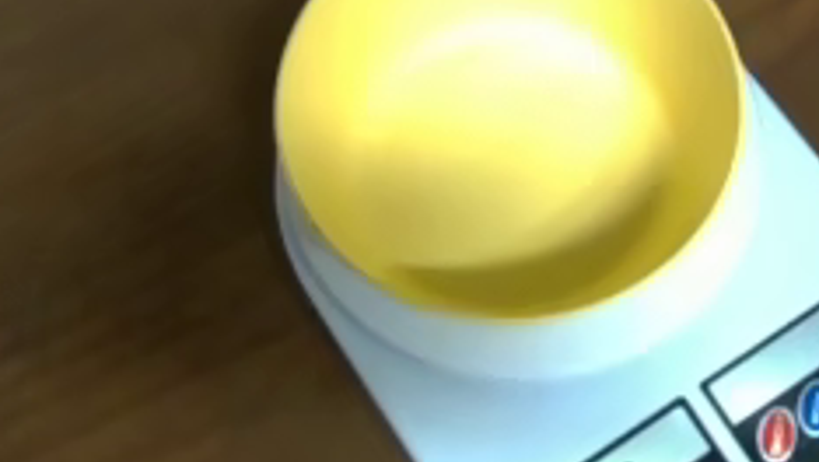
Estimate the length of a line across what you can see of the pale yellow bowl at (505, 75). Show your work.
Actual size ≈ 11.9 cm
Edge pixels: (278, 108), (743, 108)
Size in the image = 743 − 278 = 465 px
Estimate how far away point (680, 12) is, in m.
0.30
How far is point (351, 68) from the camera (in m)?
0.32
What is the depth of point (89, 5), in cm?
39.8
